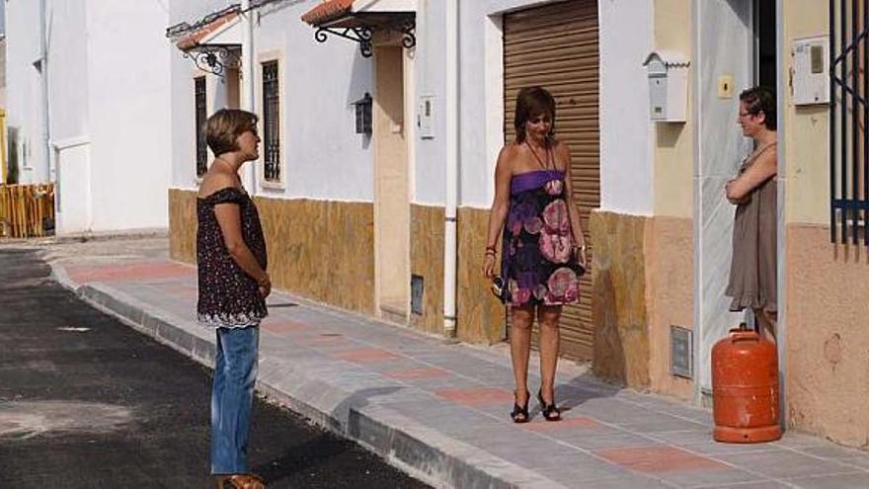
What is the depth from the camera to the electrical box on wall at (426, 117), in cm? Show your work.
Opposite edges: (425, 95), (426, 139)
Physical size across the line of sight ≈ 38.0 cm
Size in pixels = √((426 - 425)² + (139 - 95)²) = 44 px
Focal length ≈ 2520 px
Depth = focal length · physical size / size in pixels = 2520 · 38.0 / 44 = 2176.4 cm
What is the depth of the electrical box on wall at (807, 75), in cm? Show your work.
Opposite edges: (810, 37), (809, 105)
Physical size across the line of sight ≈ 34.4 cm
Size in pixels = √((810 - 809)² + (105 - 37)²) = 68 px
Depth = focal length · physical size / size in pixels = 2520 · 34.4 / 68 = 1274.8 cm
